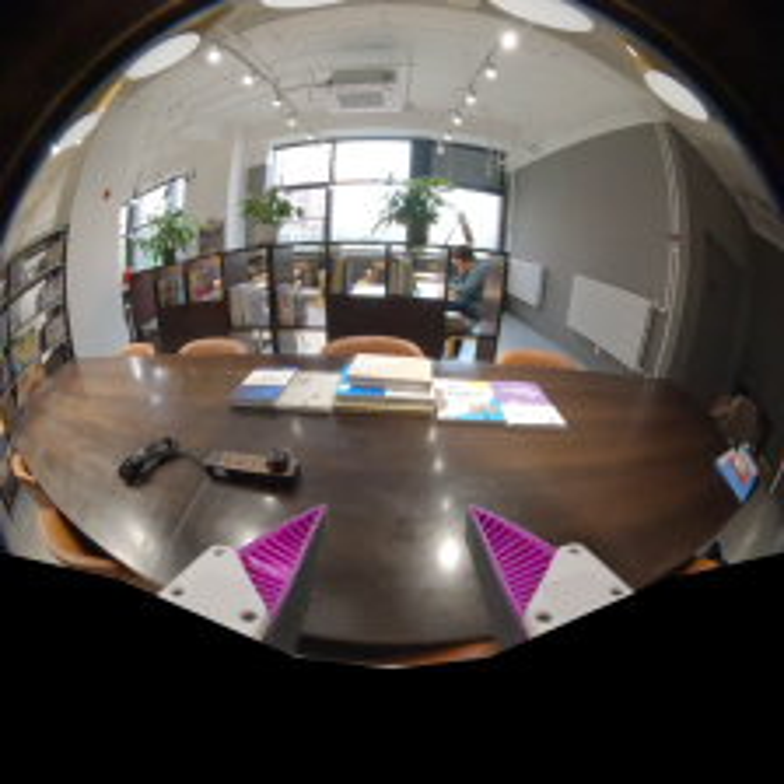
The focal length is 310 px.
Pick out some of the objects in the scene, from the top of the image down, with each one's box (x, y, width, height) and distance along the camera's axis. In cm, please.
green potted plant: [374, 175, 81, 70], 171.7 cm
green potted plant: [242, 186, 62, 56], 187.3 cm
green potted plant: [140, 210, 63, 56], 176.4 cm
white radiator: [508, 259, 38, 49], 483.3 cm
white radiator: [567, 276, 87, 95], 257.7 cm
brown chair: [322, 336, 102, 21], 126.2 cm
brown chair: [178, 340, 70, 17], 126.8 cm
brown chair: [497, 350, 81, 21], 127.8 cm
book: [346, 354, 88, 38], 89.4 cm
book: [231, 368, 67, 38], 90.1 cm
book: [273, 371, 67, 42], 91.6 cm
book: [434, 378, 70, 46], 91.0 cm
book: [490, 382, 77, 48], 89.8 cm
power strip: [203, 452, 98, 34], 57.1 cm

